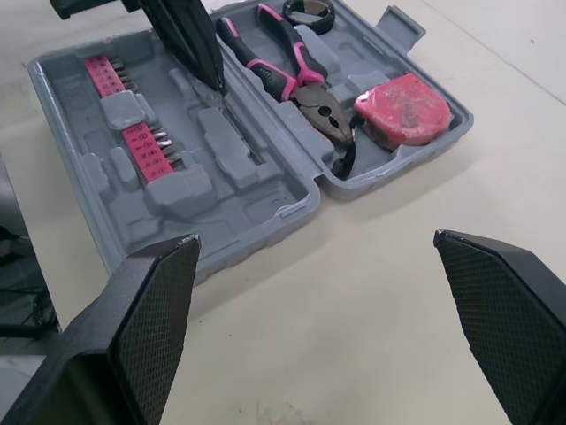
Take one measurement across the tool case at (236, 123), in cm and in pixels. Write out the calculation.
Actual size ≈ 25.0 cm
Edge pixels: (74, 186), (407, 58)
Apparent size = sqrt((407 - 74)^2 + (186 - 58)^2) = 357 px
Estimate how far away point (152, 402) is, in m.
0.07
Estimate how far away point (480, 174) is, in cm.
24.4
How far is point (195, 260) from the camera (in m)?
0.10
